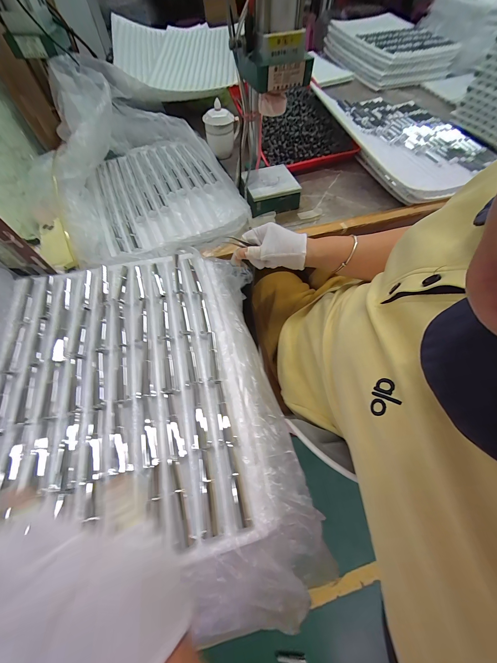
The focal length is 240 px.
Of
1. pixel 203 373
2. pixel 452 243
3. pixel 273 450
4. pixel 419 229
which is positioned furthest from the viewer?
pixel 203 373

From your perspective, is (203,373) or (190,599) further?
(203,373)

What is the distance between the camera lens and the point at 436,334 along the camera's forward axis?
15.2cm

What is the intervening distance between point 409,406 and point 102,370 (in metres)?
0.344

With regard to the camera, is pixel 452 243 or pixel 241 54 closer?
pixel 452 243

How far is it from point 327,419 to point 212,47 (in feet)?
4.464

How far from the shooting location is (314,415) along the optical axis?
37.8cm

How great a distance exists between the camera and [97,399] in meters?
0.304

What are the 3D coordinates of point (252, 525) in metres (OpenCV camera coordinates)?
(0.004, 0.192, 0.237)

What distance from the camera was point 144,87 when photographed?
653mm

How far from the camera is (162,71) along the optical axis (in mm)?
780

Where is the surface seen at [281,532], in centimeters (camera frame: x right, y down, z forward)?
(3.5, 21.0, 25.0)

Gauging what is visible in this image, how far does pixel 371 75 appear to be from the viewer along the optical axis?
0.978 meters

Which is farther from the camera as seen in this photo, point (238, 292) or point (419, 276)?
point (238, 292)

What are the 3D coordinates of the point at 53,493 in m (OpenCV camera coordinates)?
(-0.202, 0.167, 0.247)

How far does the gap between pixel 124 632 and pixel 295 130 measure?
37.61 inches

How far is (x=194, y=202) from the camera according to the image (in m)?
0.578

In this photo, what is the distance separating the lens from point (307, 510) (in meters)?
0.253

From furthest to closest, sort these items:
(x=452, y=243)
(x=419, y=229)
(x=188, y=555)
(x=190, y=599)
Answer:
(x=419, y=229), (x=188, y=555), (x=452, y=243), (x=190, y=599)

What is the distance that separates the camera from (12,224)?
47.3cm

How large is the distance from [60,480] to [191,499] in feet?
0.468

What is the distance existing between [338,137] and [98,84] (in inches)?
24.42

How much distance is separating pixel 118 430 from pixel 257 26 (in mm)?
623
